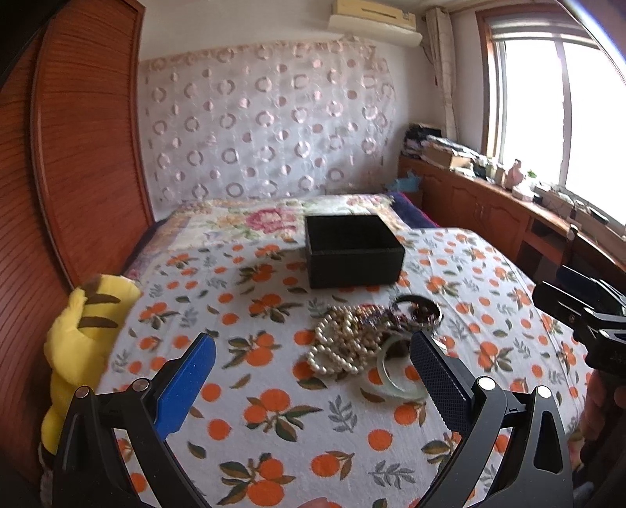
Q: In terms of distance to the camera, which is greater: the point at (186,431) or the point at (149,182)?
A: The point at (149,182)
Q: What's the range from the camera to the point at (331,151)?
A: 202 cm
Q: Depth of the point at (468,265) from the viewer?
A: 37 cm
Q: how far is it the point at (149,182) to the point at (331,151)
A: 175 cm
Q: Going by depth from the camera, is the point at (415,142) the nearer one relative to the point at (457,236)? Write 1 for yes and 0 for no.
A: 0
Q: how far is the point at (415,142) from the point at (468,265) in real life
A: 206 cm
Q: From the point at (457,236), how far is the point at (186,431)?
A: 58 cm
